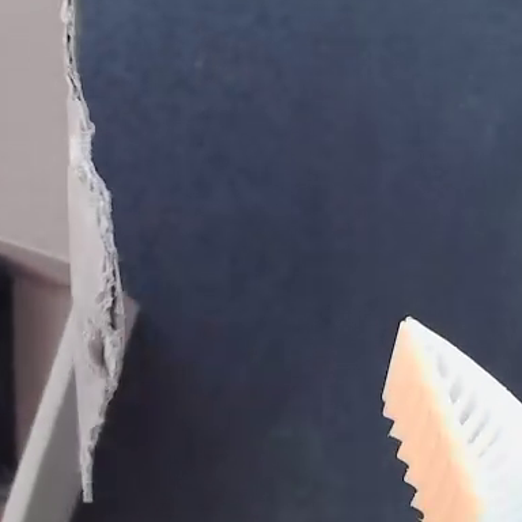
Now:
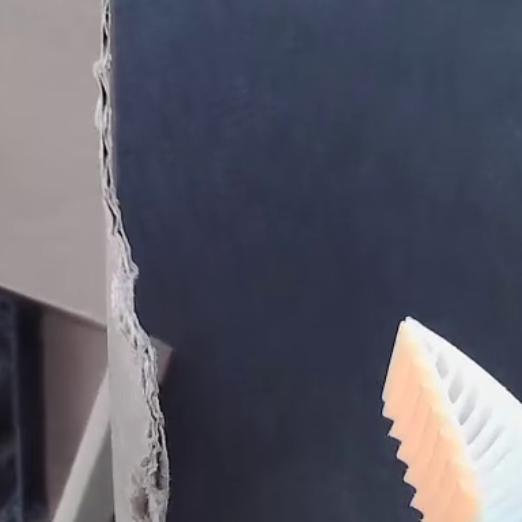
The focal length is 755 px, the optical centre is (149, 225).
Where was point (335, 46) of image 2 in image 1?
[289, 25]
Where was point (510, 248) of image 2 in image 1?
[464, 211]
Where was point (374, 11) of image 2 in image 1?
out of view
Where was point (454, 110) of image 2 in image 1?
[406, 82]
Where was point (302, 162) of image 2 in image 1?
[258, 133]
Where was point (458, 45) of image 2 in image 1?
[409, 22]
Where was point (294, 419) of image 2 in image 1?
[256, 378]
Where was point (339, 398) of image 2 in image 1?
[300, 357]
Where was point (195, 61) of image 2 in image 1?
[155, 42]
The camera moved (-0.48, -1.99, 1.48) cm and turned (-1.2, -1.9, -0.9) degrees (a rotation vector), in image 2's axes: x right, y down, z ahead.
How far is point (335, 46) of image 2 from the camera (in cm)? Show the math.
In image 1: (289, 25)
Lens distortion: too large to triangulate
Depth: about 31.7 cm
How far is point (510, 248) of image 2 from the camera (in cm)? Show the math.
In image 1: (464, 211)
Lens distortion: too large to triangulate
Depth: about 28.7 cm
